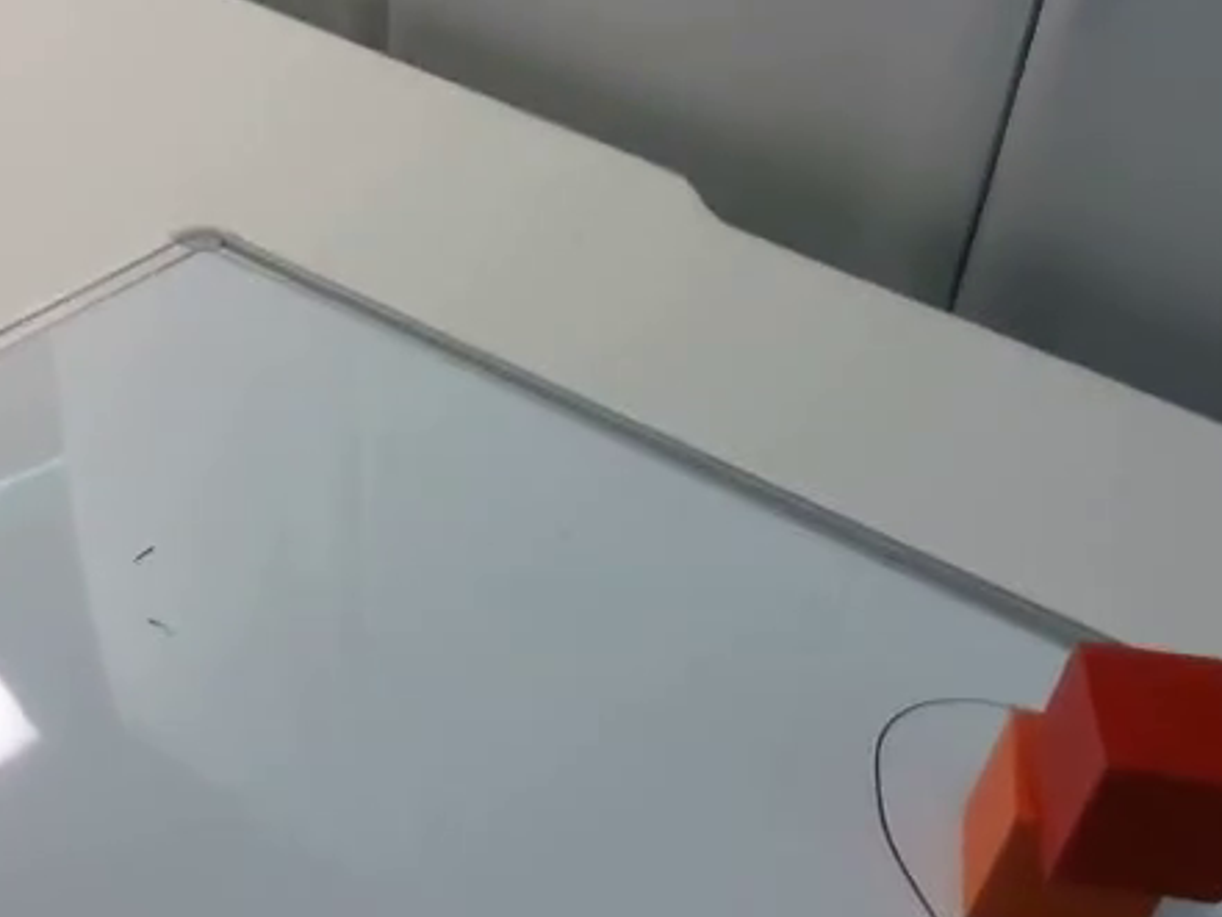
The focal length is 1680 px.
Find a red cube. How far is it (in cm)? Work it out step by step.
Pixel: (1165, 779)
Opposite edges: (1146, 893), (1179, 654)
Size in pixels = √((1179 − 1146)² + (893 − 654)²) = 241 px
Actual size ≈ 6.6 cm
Depth = focal length × actual size ÷ size in pixels = 1680 × 6.6 ÷ 241 = 46.0 cm
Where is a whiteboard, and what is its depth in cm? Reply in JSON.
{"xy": [223, 693], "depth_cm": 57.7}
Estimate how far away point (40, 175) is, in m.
0.844
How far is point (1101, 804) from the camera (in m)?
0.446
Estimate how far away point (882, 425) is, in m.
0.734
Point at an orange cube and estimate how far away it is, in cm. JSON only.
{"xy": [1010, 901], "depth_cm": 50.9}
